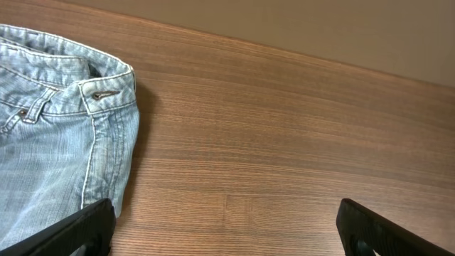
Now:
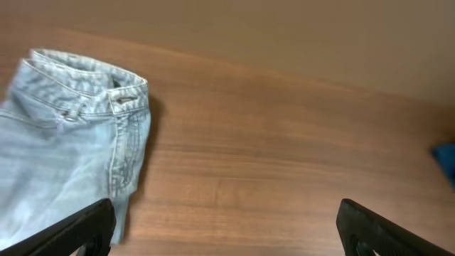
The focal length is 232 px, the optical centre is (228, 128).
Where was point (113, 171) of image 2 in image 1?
[86, 194]
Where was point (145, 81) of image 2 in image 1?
[130, 68]
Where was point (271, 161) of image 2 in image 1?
[292, 170]
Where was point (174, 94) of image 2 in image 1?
[171, 84]
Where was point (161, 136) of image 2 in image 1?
[154, 139]
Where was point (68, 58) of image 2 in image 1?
[27, 35]
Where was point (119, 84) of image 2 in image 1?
[98, 72]
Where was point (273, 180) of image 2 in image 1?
[293, 195]
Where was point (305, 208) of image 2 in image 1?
[332, 230]
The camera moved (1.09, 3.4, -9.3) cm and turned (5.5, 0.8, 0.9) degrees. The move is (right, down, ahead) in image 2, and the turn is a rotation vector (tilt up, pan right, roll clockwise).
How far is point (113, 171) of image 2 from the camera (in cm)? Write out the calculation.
Same point in image 1: (86, 194)
Lens distortion: small
Corrected for the turn = (86, 194) rotated by (-5.5, -0.8, -0.9) degrees = (78, 222)
Disparity in y = 222 - 171 = 51 px
Pixels from centre = 222 - 128 = 94 px
Depth = (focal length × move down - pixels from centre × move ahead) / disparity = (232 × 3.4 - 94 × (-9.3)) / 51 = (788.8 - (-874.2)) / 51 = 1663 / 51 = 32.6 cm
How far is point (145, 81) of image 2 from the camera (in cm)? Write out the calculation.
Same point in image 1: (130, 68)
Lens distortion: small
Corrected for the turn = (130, 68) rotated by (-5.5, -0.8, -0.9) degrees = (127, 93)
Disparity in x = 127 - 145 = -18 px
Pixels from centre = 127 - 228 = -101 px
Depth = (focal length × move right - pixels from centre × move ahead) / disparity = (232 × 1.09 - (-101) × (-9.3)) / (-18) = (252.88 - 939.3) / (-18) = -686.42 / (-18) = 38.1 cm
